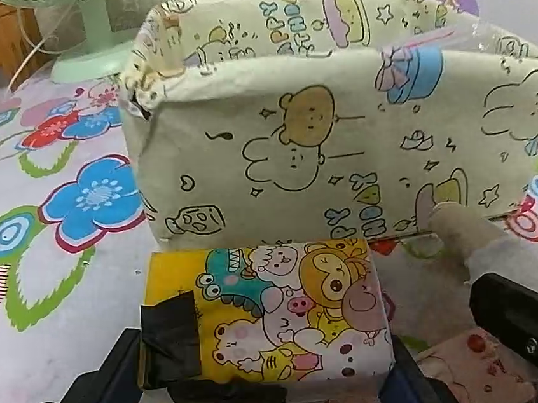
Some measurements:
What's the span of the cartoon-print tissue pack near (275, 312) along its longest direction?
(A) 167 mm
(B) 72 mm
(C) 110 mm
(B)
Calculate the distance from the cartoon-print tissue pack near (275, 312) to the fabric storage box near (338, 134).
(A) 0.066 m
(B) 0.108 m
(A)
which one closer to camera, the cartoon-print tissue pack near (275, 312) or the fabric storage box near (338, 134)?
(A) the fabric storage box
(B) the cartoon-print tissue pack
(B)
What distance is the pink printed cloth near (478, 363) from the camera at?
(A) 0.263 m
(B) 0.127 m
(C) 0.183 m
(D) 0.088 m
(B)
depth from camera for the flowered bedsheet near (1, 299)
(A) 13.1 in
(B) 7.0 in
(B)
